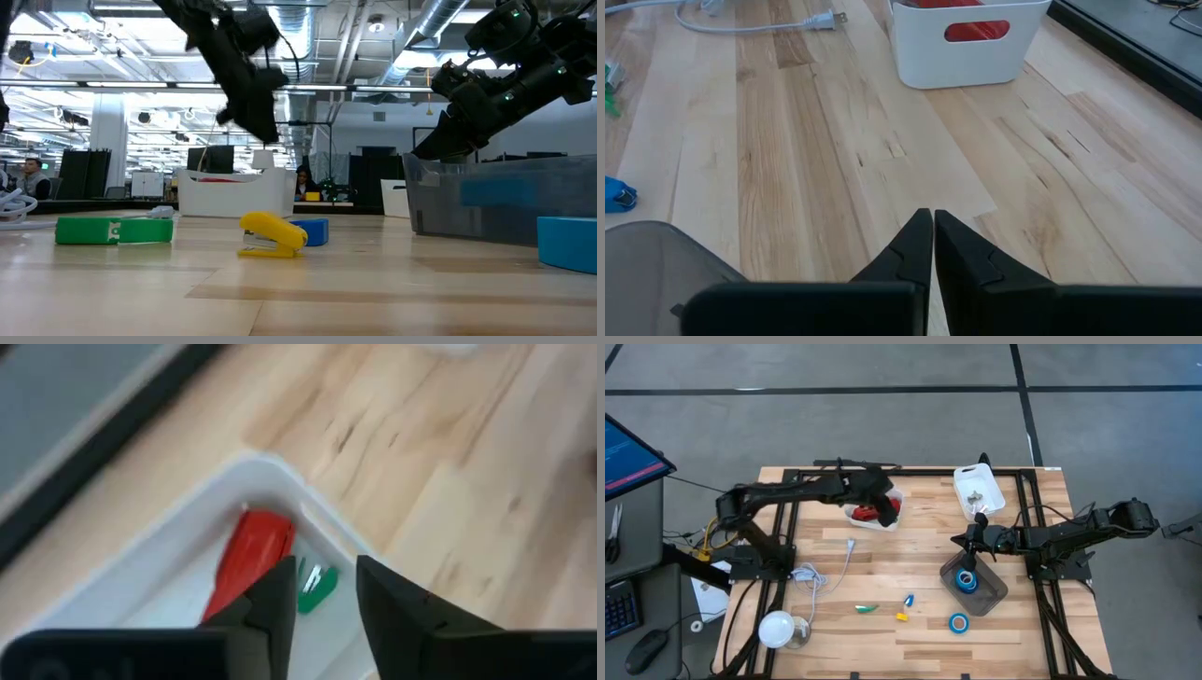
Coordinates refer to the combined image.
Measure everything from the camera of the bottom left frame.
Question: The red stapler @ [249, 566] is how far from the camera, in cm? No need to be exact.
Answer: 18 centimeters

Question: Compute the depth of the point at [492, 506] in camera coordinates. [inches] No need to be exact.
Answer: 10 inches

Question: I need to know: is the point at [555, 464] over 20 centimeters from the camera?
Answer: yes

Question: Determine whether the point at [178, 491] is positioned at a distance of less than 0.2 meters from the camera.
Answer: no

